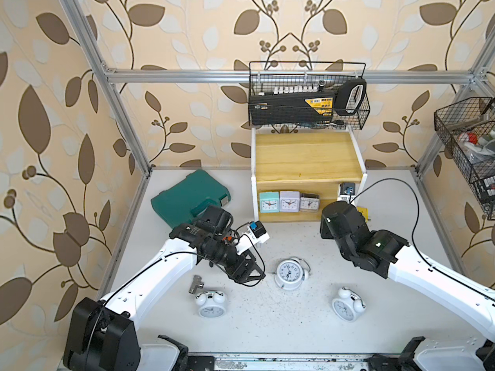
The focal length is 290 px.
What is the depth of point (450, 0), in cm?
78.2
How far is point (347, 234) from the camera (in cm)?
59.1
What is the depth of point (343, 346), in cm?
81.0
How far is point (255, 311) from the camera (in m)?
0.860
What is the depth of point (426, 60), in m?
0.912
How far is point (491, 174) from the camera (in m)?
0.734
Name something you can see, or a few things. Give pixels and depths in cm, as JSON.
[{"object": "small metal bracket", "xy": [196, 287], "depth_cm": 89.5}]
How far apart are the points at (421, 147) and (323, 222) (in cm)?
72.4
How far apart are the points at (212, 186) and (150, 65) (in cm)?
46.4
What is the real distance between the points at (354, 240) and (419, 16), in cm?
69.3
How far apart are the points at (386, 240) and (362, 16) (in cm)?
64.8
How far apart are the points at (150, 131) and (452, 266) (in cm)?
119.7
